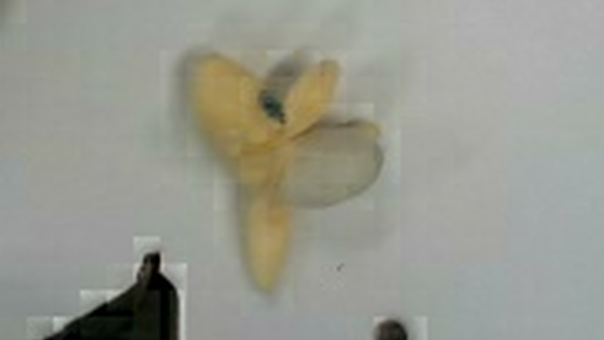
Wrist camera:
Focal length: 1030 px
### how far away is the spot at pixel x=235, y=321 from the camera in this shot
20.9 in

### Please tell me the depth of the spot at pixel x=181, y=55 as seen from the camera.
21.1 in

### From this vantage point, how far off is the spot at pixel x=495, y=38?
21.6 in

